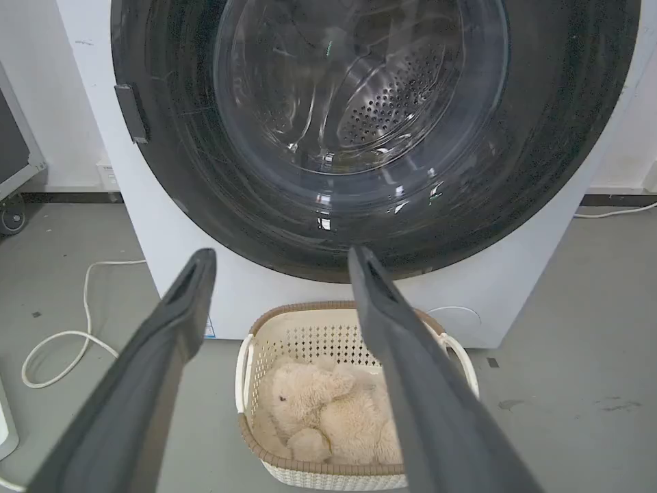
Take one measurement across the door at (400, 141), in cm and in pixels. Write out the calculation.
True span: about 46.5 cm
Endpoints: (134, 141), (595, 141)
Apparent span = 595 - 134 = 461 px
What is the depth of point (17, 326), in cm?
72.2
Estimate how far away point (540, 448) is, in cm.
49.3
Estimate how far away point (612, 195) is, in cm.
94.6
